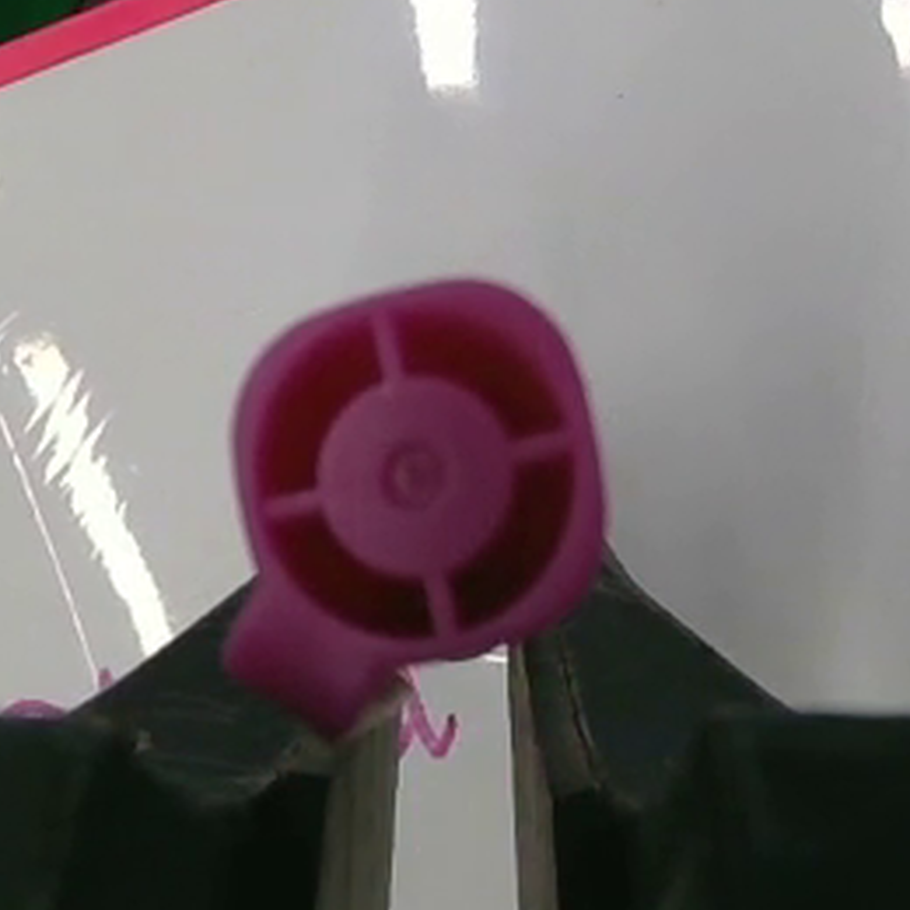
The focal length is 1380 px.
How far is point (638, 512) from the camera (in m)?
0.198
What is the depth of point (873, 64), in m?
0.183
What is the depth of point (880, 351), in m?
0.189
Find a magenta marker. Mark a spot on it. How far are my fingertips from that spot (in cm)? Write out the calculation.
Where the fingertips would meet: at (455, 500), depth ≈ 14.9 cm
Magenta marker: at (418, 456), depth ≈ 7.0 cm
Forward = object depth - fingertip depth = 7.0 - 14.9 = -7.9 cm
Right of the fingertips ≈ 0.0 cm
Down from the fingertips ≈ -1.2 cm
Straight-line distance = √(forward² + right² + down²) = √((-7.9)² + 0.0² + (-1.2)²) = 8.0 cm
